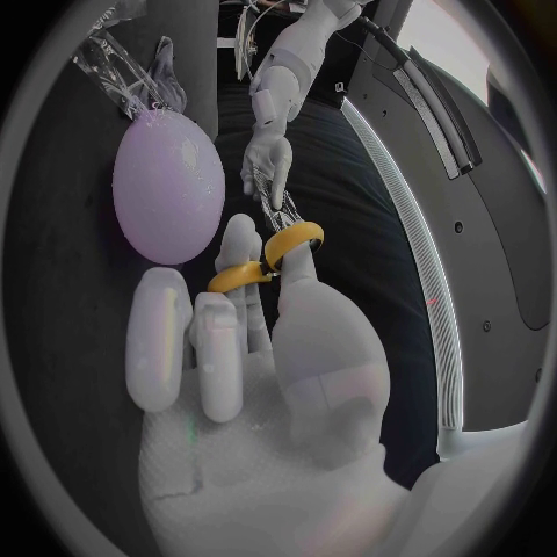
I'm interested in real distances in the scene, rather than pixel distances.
range point (x=398, y=204) to point (x=388, y=247): 53.0 centimetres
distance camera to point (x=316, y=209): 100.9 centimetres
point (x=355, y=267) z-depth: 92.1 centimetres
estimated depth of point (x=390, y=150): 119.9 centimetres
distance from camera to point (x=388, y=247): 105.4 centimetres
point (x=303, y=212)/point (x=398, y=204) farther from lens: Point (x=398, y=204)
